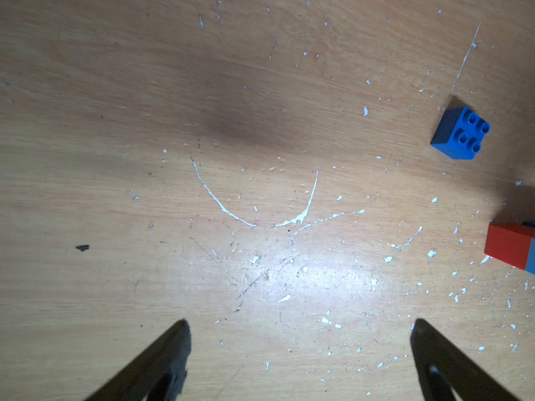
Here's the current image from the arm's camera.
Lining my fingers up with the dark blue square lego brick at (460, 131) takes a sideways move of 6 inches right.
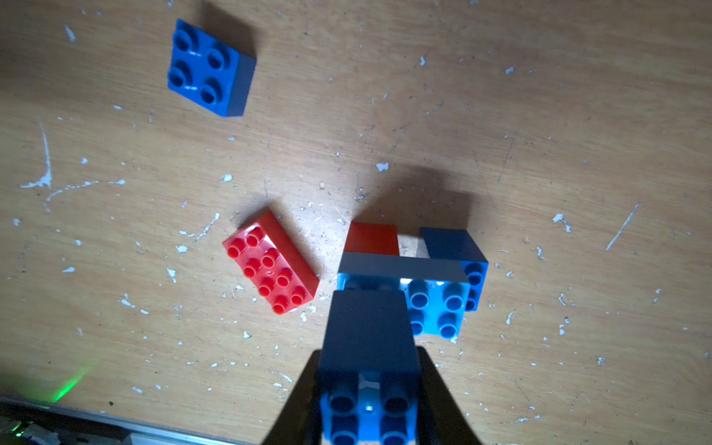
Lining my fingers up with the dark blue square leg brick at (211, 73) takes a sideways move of 3 inches left.
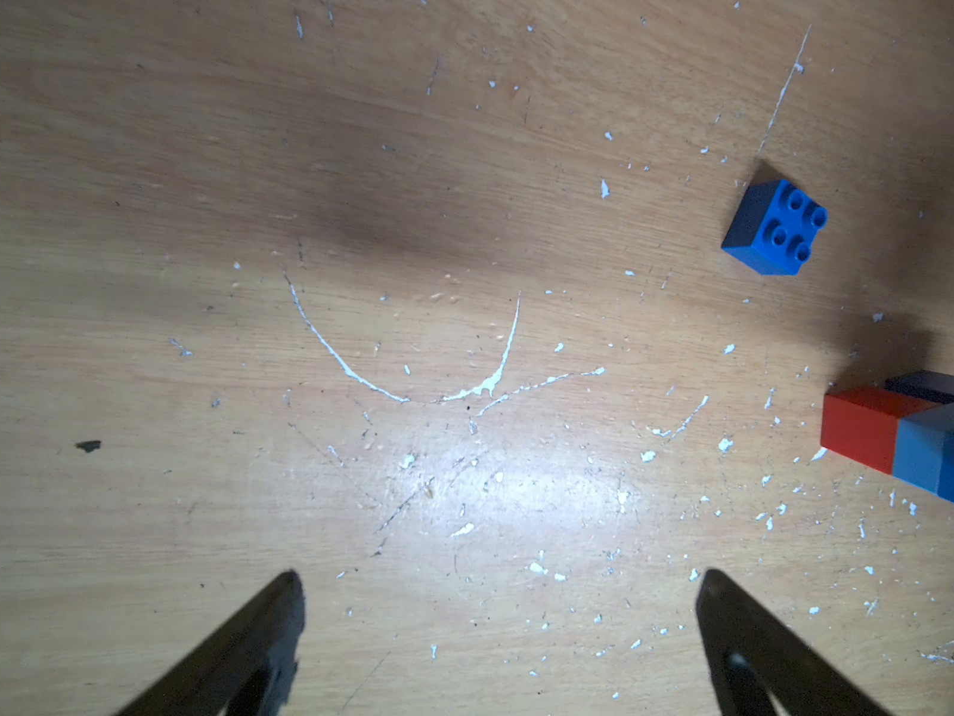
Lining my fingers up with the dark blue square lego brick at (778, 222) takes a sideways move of 5 inches right.
